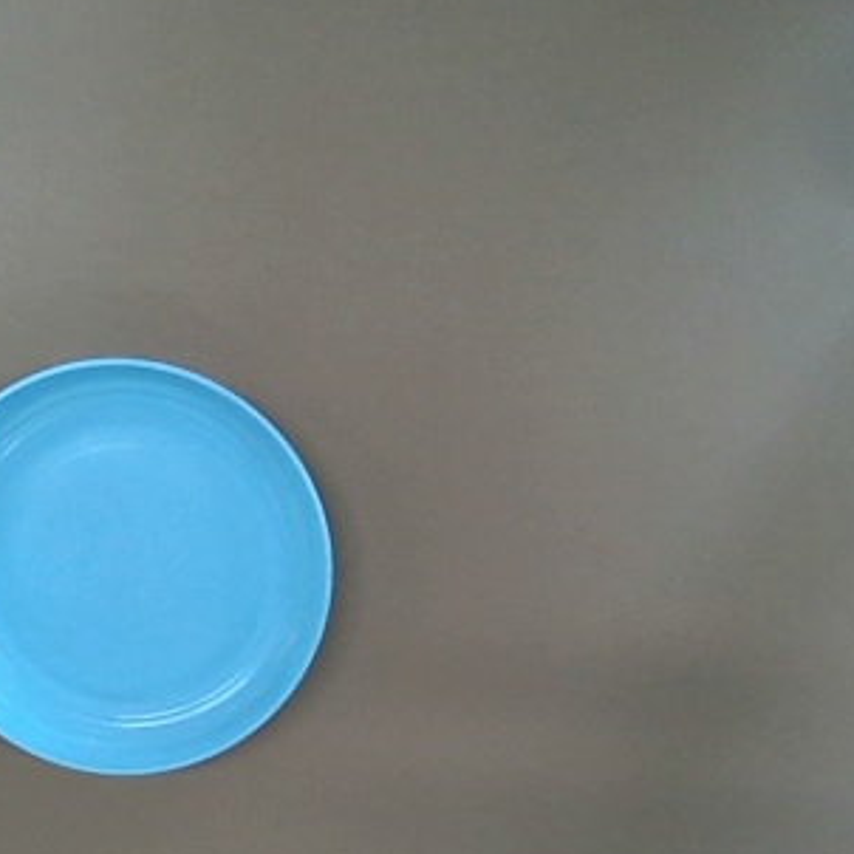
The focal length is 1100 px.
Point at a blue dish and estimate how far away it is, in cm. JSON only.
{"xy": [123, 566], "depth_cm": 53.7}
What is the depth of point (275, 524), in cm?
53.2
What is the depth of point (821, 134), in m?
0.51
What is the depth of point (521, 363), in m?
0.53
